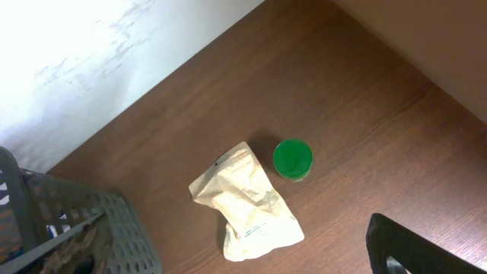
* **the small green-lidded jar real width:** 64 mm
* **camera range to the white pouch:** 469 mm
